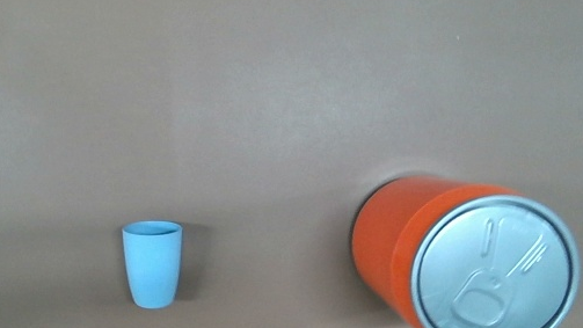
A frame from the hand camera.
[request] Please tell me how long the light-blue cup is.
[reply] End to end, the light-blue cup spans about 120mm.
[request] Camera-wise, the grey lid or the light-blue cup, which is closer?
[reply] Out of the grey lid and the light-blue cup, closest to the camera is the grey lid.
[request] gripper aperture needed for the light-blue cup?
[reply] Edge to edge, the light-blue cup spans 74mm.
